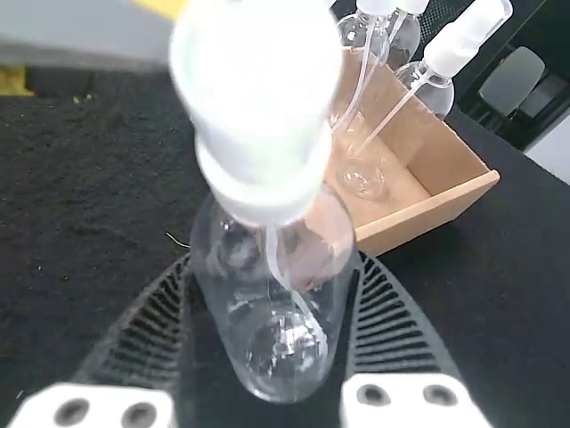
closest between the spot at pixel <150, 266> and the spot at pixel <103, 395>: The spot at pixel <103, 395>.
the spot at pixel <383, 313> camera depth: 9.9 centimeters.
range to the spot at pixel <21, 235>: 21.5 centimeters.
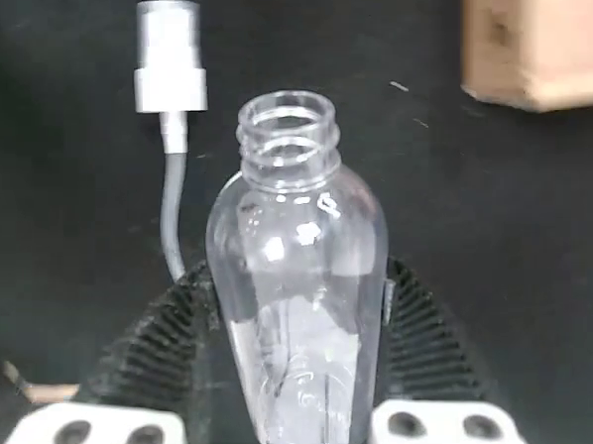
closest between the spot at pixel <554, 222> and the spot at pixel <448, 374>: The spot at pixel <448, 374>.
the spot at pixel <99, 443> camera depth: 7.4 centimeters.
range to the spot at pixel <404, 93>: 20.3 centimeters.
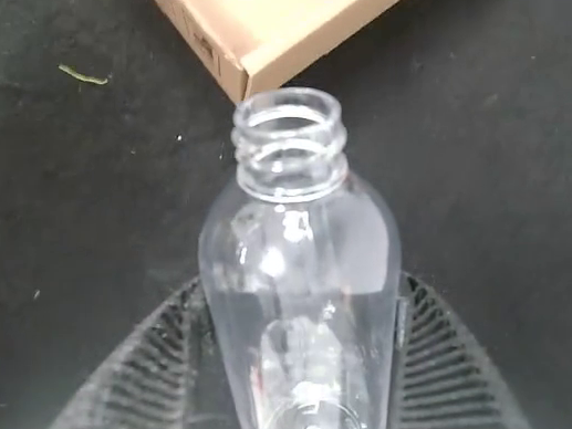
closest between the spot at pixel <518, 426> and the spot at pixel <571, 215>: The spot at pixel <518, 426>.
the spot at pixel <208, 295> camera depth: 11.5 centimeters.
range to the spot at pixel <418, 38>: 24.9 centimeters.
